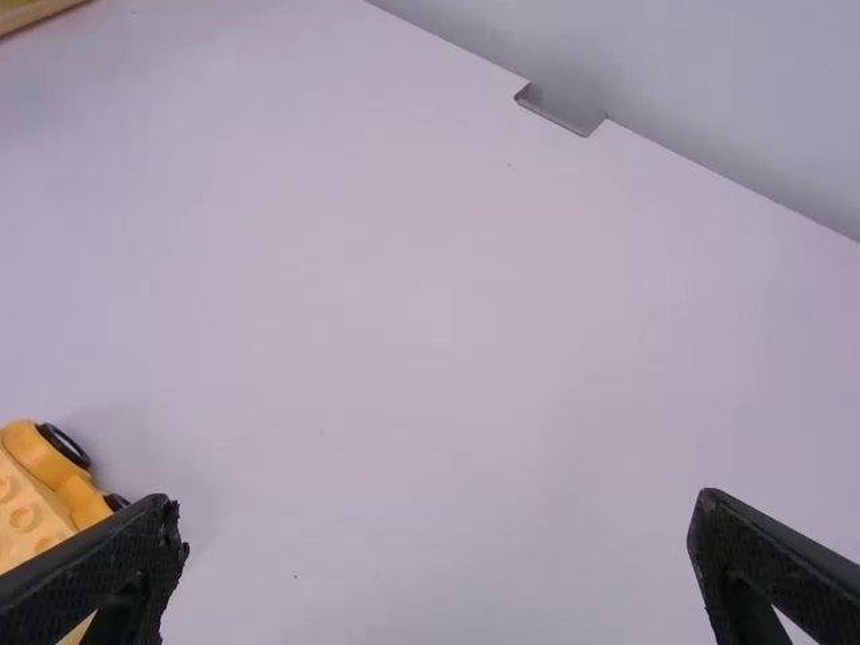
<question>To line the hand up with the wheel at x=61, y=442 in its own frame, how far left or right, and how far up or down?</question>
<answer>Left: 0.157 m, down: 0.066 m</answer>
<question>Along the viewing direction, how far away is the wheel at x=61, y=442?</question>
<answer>0.219 m</answer>
